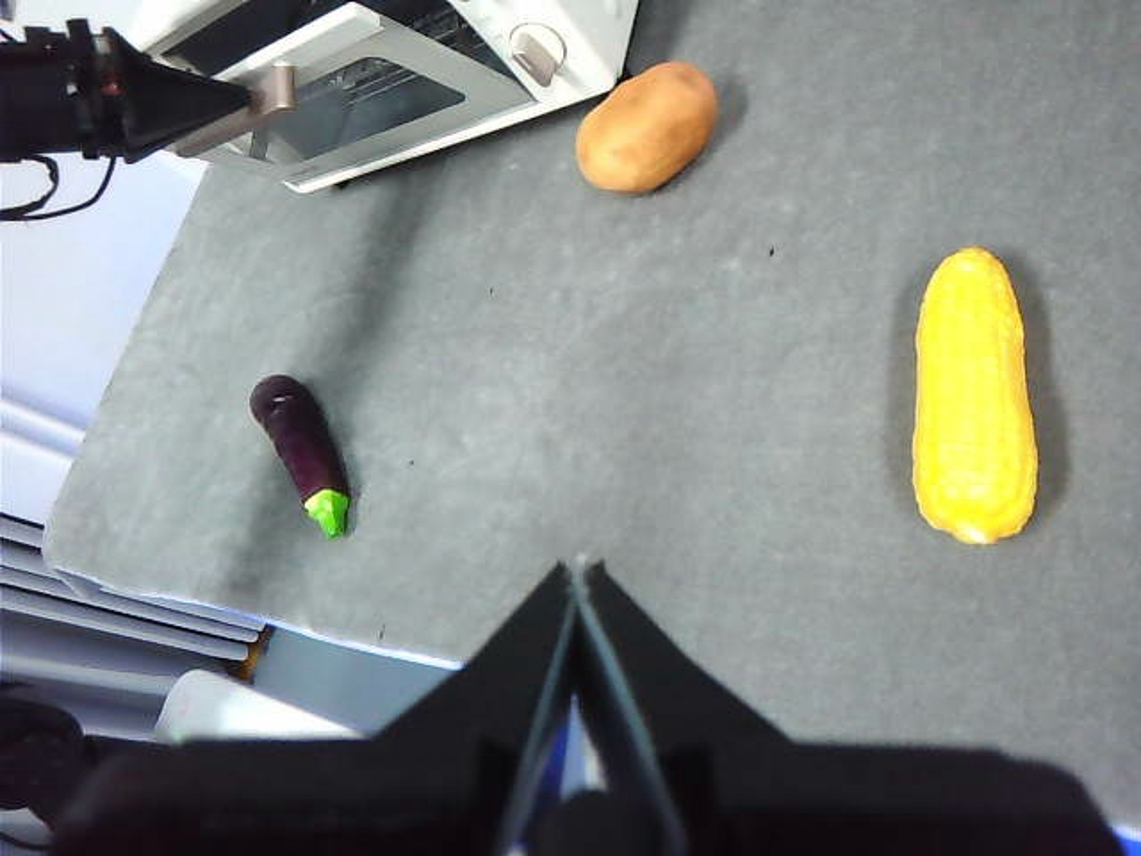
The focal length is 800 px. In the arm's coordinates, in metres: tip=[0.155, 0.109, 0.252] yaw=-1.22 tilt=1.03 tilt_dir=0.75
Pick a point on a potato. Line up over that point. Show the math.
Potato: pixel (651, 125)
Going straight down, the gripper lands at: (923, 775)
Error right in the image ≈ -0.070 m
Error up in the image ≈ 0.353 m
Image right, in the arm's axes = (cos(yaw), sin(yaw)) = (cos(-1.22), sin(-1.22)) = (0.344, -0.939)
Image up, in the arm's axes = (-sin(yaw), cos(yaw)) = (0.939, 0.344)
Move = error right × image right + error up × image up = -0.070 × (0.344, -0.939) + 0.353 × (0.939, 0.344) = (0.307, 0.187) m
Goal = tip + move = (0.155, 0.109) + (0.307, 0.187) = (0.462, 0.296) m
Distance to move = √(0.307² + 0.187²) = 0.359 m
Already lined up (within 0.02 m)? 0.359 ≥ 0.02, so no
